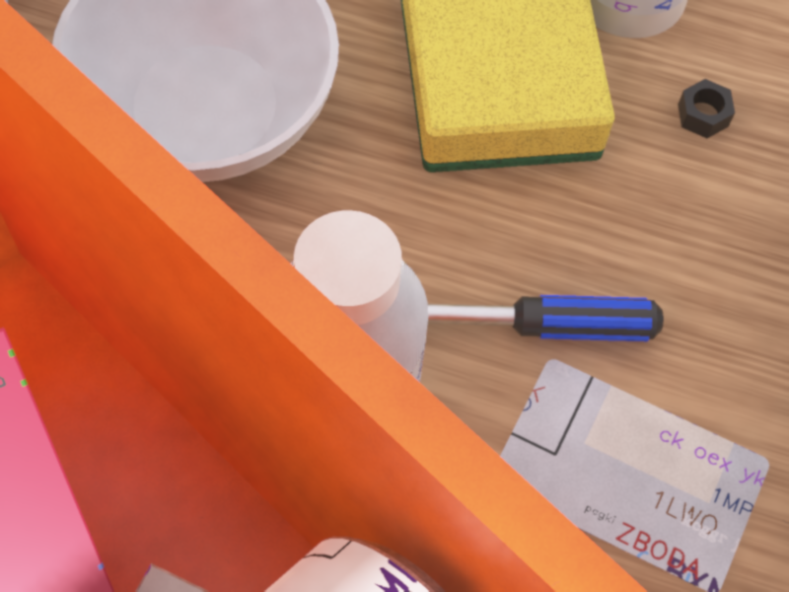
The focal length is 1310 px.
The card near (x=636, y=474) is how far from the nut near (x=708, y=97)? approximately 16.3cm
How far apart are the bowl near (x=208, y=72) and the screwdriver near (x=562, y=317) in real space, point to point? approximately 17.5cm
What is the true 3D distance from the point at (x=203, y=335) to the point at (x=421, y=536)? approximately 8.2cm
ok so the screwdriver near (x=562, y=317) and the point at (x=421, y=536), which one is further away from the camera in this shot the screwdriver near (x=562, y=317)
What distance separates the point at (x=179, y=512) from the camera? approximately 44.5cm
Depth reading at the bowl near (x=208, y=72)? approximately 52.4cm
